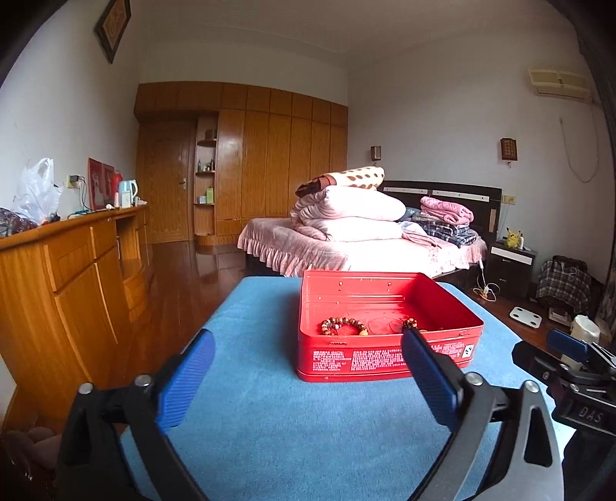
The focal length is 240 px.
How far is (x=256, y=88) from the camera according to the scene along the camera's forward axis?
2904 millimetres

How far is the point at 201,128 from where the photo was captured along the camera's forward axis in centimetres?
293.1

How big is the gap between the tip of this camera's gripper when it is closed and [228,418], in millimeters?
155

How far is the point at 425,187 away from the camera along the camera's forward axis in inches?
105.47

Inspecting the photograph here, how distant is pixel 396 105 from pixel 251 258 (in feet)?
9.94

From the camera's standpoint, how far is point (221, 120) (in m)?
2.84

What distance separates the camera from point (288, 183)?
3.61 meters

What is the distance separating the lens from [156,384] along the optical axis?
6.1cm

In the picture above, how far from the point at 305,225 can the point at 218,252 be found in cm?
211.5

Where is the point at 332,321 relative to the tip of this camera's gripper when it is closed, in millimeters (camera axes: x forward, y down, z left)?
(251, 62, -39)

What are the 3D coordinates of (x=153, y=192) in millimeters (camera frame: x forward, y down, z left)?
(3053, -1109, 2456)

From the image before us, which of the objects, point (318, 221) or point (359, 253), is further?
point (318, 221)

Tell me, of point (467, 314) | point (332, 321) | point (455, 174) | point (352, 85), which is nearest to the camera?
point (467, 314)

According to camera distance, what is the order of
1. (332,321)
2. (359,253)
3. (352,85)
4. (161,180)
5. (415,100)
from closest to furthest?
(332,321) → (359,253) → (415,100) → (161,180) → (352,85)

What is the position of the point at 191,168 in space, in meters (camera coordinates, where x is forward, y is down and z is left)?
(3.236, -1.510, 1.872)

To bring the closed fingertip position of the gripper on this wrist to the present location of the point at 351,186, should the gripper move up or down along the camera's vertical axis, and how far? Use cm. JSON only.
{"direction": "up", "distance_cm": 48.0}

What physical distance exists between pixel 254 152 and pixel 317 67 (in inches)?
83.11

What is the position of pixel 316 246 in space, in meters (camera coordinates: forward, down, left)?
(1.286, -0.087, -0.042)

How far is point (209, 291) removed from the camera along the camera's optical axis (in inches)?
71.55

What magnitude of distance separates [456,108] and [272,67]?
2.88 meters

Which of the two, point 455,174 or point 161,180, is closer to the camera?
point 455,174

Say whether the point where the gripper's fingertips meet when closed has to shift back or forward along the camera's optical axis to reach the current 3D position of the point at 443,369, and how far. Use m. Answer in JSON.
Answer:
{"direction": "back", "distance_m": 0.060}

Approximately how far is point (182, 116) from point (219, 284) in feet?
9.18

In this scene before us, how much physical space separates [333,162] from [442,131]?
2032mm

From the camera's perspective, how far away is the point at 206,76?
2477 mm

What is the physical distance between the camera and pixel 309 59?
10.101 ft

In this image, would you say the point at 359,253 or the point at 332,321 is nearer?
the point at 332,321
